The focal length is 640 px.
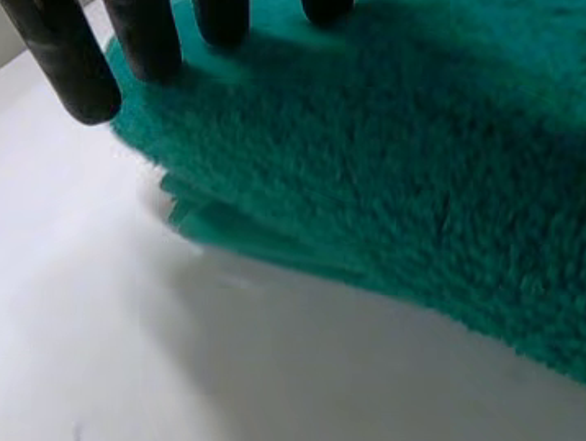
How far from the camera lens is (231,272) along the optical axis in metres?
0.192

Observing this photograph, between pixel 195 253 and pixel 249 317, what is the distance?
0.041 meters

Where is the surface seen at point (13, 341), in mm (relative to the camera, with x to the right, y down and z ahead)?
(-93, 41, 220)

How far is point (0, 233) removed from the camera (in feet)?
0.977

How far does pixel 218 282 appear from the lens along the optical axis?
7.52 inches

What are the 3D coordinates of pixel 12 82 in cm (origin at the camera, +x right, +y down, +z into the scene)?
(-21.9, -10.7, 53.1)

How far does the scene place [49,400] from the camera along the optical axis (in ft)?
0.610

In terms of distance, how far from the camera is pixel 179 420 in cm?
15.8

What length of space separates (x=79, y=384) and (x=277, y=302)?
6.3cm

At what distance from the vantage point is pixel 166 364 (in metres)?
0.175

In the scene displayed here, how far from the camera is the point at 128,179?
27.3cm

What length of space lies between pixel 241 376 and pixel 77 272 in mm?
100

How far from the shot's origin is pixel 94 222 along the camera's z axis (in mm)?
260

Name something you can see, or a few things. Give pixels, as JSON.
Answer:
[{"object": "fluffy green towel", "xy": [477, 197]}]

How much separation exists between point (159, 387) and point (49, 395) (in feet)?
0.132
